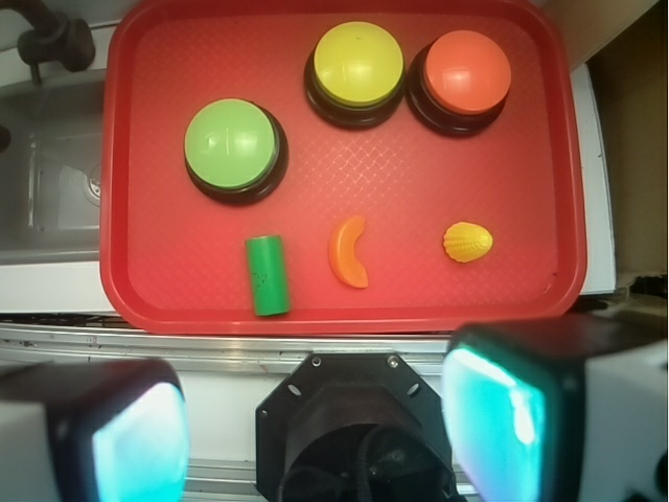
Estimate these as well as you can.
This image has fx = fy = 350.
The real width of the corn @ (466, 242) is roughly 3.8 cm.
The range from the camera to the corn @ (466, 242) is 26.6 cm.
